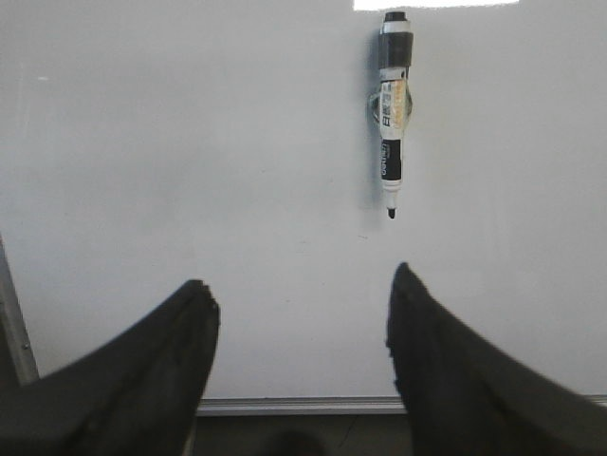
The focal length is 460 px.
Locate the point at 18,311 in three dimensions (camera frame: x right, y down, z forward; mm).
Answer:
(-245, 89, 402)

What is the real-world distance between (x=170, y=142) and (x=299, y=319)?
18.0 cm

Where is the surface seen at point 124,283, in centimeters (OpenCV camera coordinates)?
(-15.0, 6.4, 39.0)

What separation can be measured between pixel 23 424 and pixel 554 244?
0.39 m

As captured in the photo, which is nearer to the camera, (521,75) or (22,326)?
(521,75)

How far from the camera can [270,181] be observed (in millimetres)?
356

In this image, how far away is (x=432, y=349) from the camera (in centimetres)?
9.1

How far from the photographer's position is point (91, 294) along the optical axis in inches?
15.53

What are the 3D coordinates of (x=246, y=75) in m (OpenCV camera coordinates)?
(-0.041, -0.093, 0.329)

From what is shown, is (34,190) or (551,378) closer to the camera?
(34,190)

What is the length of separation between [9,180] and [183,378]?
0.34 meters

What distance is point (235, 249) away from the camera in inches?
14.84

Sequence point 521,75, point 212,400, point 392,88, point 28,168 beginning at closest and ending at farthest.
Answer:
point 392,88 → point 521,75 → point 28,168 → point 212,400

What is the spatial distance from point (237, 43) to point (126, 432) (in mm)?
290

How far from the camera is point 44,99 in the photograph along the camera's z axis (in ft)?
1.11

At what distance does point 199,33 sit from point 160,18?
1.07 inches

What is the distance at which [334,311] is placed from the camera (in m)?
0.39

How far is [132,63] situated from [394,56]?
7.10 inches

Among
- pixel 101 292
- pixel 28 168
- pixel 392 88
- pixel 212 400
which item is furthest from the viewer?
pixel 212 400

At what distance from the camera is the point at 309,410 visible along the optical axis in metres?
0.42

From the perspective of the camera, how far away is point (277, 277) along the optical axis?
0.39 metres

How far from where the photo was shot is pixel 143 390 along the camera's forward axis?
0.08m
